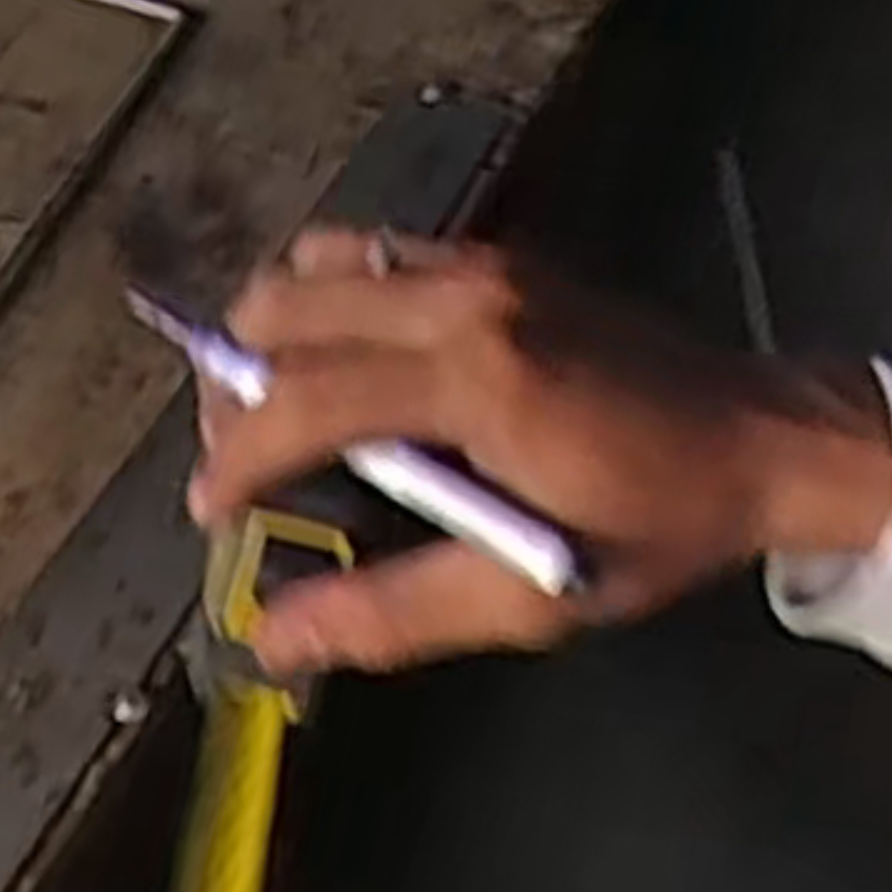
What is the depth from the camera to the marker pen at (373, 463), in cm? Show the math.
Opposite edges: (129, 309), (582, 577)
True size parallel to the image plane ≈ 12.2 cm
Apparent size = √((582 - 129)² + (577 - 309)²) = 526 px
Focal length ≈ 1750 px
Distance from the camera = focal length × true size / apparent size = 1750 × 12.2 / 526 = 40.6 cm
